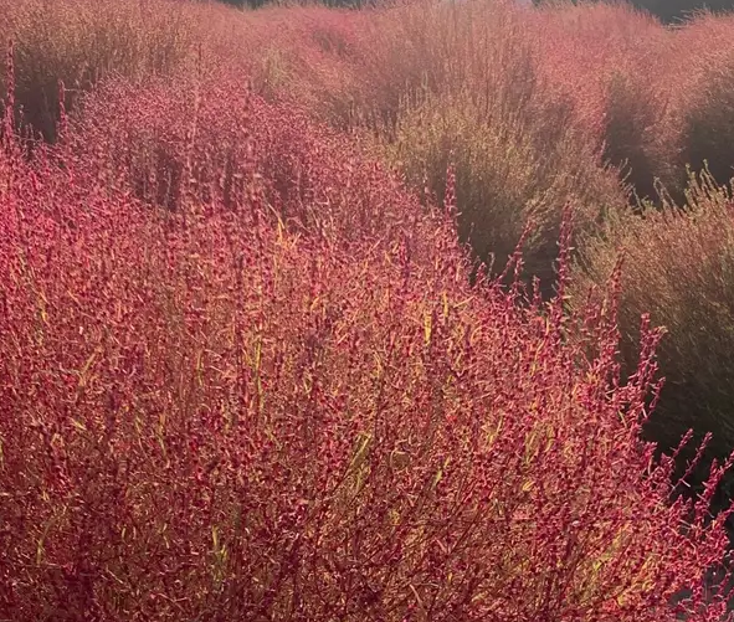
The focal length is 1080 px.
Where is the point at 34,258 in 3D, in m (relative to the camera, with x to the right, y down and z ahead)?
(-0.61, -0.10, 2.00)

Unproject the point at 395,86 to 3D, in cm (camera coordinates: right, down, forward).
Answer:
(18, -141, 672)

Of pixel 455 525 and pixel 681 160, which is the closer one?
pixel 455 525

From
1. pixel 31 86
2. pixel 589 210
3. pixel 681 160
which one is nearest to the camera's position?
pixel 589 210

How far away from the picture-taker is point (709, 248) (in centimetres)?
383

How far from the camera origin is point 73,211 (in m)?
2.28

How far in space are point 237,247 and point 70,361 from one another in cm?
46

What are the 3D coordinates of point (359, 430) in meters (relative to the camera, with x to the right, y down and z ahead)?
(-0.01, 0.17, 1.56)

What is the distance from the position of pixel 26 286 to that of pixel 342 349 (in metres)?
0.59

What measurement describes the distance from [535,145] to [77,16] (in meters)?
3.08

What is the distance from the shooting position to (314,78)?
23.5ft

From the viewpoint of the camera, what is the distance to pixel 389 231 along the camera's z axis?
2933 mm

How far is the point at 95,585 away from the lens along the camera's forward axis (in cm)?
135

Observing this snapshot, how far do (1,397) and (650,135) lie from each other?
23.9 ft

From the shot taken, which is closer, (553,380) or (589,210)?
(553,380)

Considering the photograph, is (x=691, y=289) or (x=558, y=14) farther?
(x=558, y=14)

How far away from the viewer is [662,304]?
151 inches

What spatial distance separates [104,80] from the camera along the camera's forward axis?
6031mm

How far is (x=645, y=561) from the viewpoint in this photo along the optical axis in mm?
1728

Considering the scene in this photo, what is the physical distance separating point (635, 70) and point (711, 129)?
973 millimetres

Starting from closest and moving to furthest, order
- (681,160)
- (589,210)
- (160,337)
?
(160,337), (589,210), (681,160)

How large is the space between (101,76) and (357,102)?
1501 mm

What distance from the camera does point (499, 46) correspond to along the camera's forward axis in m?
6.96
